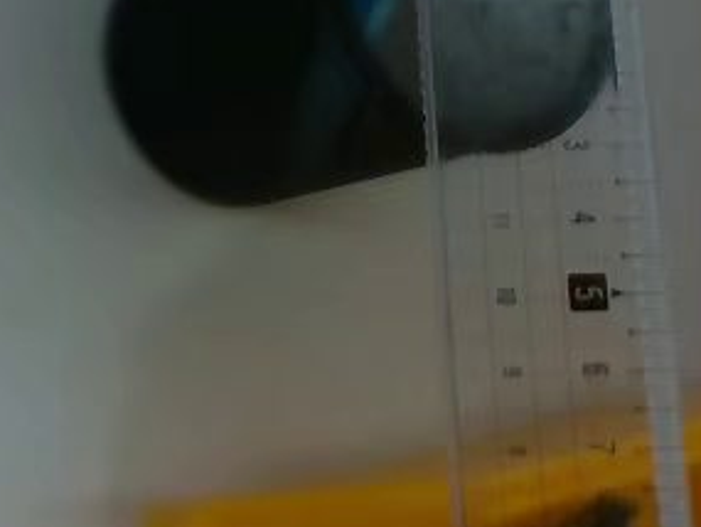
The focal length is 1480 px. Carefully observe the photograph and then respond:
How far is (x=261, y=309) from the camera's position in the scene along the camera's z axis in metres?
0.406

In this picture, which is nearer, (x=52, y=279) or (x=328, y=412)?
(x=52, y=279)

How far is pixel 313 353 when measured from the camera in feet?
1.363

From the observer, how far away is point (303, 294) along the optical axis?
41.6cm

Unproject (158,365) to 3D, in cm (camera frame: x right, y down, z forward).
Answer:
(-5.0, 2.7, 38.4)

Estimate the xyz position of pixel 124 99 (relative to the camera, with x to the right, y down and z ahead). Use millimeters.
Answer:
(-58, -42, 381)

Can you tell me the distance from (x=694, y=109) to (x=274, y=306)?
0.192 meters

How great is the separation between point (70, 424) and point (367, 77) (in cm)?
12.1

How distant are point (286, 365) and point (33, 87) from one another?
0.339ft

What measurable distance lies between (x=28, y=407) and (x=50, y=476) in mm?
18

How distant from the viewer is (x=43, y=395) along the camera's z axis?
1.194 feet

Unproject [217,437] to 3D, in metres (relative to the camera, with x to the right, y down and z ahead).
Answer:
(-0.035, 0.046, 0.394)

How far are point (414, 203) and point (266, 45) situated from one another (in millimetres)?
121

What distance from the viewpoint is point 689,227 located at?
1.702 ft

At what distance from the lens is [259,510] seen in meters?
0.312

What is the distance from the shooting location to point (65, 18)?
37.8 cm

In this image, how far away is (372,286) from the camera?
0.431 metres

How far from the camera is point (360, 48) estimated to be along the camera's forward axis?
312 millimetres

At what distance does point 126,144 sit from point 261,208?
0.045 m
